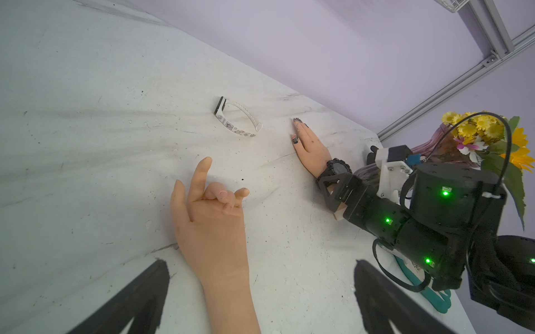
(1) In the approach direction, what's the distance between the fingertips and the black watch?
Solution: Still 11 in.
(2) what sideways move puts the gripper in line with the black watch?
Solution: Should be 6 in right.
